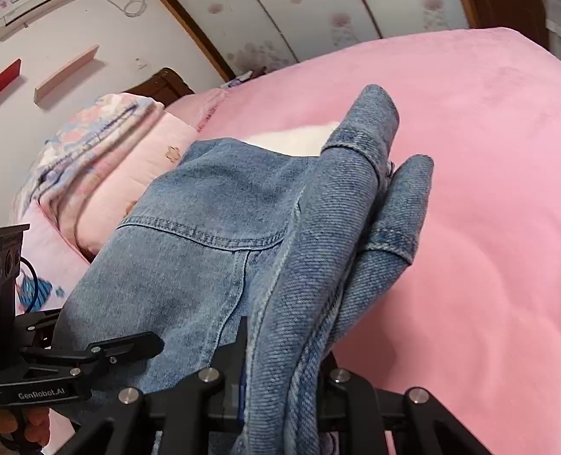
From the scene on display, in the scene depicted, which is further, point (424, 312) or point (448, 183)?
point (448, 183)

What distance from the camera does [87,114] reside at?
0.72 m

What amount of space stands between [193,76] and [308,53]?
947 mm

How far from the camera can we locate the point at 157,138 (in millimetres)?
861

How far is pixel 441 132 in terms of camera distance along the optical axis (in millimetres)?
401

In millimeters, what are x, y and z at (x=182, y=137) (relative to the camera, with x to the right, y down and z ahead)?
(-372, -354, 932)

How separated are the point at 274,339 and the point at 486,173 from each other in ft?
1.31

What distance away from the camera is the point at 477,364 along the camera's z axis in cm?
17.5

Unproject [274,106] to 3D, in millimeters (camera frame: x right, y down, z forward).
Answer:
(-21, -453, 912)

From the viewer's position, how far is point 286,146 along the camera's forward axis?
19.31 inches

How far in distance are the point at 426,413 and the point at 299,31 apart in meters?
2.22

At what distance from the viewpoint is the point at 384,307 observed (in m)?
0.27

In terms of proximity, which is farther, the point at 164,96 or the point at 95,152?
the point at 164,96

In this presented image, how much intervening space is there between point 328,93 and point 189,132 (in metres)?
0.55

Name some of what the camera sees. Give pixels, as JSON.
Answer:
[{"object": "jacket", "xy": [194, 259]}]

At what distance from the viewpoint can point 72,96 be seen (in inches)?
42.29

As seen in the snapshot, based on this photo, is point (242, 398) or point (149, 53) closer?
point (242, 398)

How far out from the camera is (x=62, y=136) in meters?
0.65
